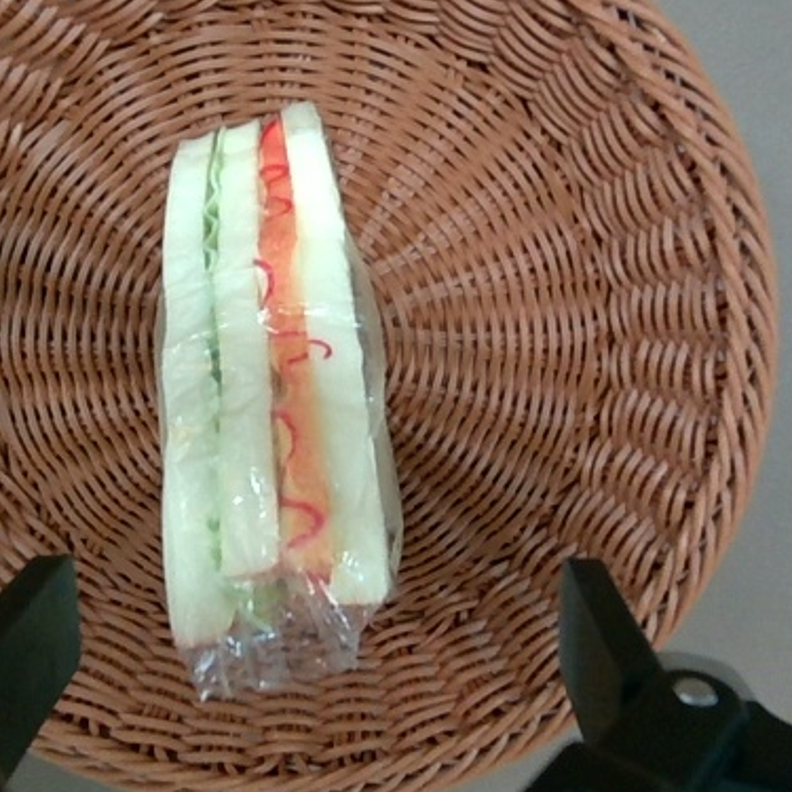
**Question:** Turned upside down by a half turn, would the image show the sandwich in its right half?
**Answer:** Yes.

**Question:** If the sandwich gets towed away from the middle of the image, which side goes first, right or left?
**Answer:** Left.

